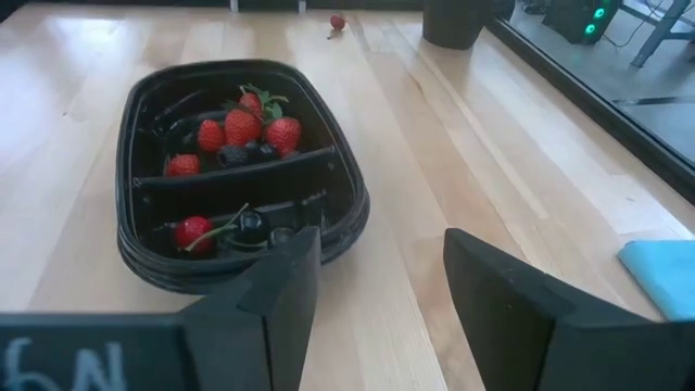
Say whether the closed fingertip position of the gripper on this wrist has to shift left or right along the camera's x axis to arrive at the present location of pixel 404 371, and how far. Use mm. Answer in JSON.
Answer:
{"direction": "right", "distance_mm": 21}

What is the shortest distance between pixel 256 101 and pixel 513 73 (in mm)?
365

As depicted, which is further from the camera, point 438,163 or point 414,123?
point 414,123

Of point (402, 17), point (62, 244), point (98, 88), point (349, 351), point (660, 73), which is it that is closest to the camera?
point (349, 351)

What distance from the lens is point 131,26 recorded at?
492mm

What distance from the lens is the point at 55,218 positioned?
252 mm

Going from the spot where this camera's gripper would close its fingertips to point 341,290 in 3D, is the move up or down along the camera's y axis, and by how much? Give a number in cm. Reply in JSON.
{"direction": "down", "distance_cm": 4.3}

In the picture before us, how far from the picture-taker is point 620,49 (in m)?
2.72

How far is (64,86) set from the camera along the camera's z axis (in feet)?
1.23

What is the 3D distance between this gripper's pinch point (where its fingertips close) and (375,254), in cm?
14.8

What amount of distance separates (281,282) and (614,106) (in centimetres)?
47.3

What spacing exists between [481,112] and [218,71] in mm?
288

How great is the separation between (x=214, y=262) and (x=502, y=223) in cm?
22.0

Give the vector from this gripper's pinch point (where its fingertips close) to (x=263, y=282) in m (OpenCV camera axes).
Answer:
(-0.028, 0.000, -0.035)

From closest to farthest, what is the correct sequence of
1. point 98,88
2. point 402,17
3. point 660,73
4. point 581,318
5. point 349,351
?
1. point 581,318
2. point 349,351
3. point 98,88
4. point 402,17
5. point 660,73

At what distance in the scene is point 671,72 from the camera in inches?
99.39

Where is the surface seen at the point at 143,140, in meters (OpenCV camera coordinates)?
(-0.158, -0.042, 0.274)

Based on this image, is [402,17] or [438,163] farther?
[402,17]

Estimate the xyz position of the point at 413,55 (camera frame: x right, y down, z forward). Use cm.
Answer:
(9.3, -19.9, 50.5)

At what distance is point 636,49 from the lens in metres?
2.64

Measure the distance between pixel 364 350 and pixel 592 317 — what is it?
0.529 ft

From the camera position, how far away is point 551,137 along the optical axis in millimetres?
387

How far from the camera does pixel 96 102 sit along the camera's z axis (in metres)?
0.36

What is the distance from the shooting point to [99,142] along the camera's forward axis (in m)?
0.32

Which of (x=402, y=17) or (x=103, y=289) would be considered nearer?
(x=103, y=289)

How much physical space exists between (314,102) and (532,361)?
275mm

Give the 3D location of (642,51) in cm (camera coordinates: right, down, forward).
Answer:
(210.5, -102.8, 251.9)
